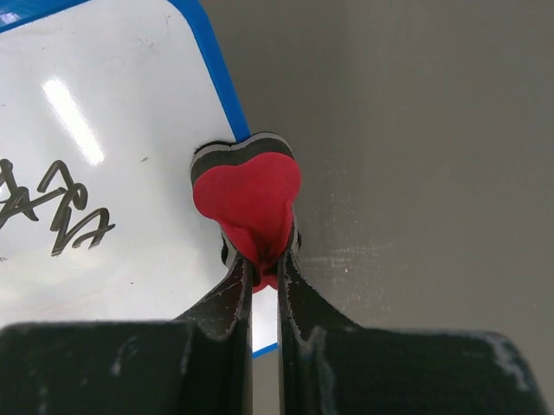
What's the camera depth reading for the red heart-shaped eraser near 251,192 in mm? A rough figure will do.
129
What's the camera depth reading for the point at 304,46 in mm? A rough figure will do.
223
What's the camera depth reading for the point at 375,270 in mm? A rough figure will do.
246
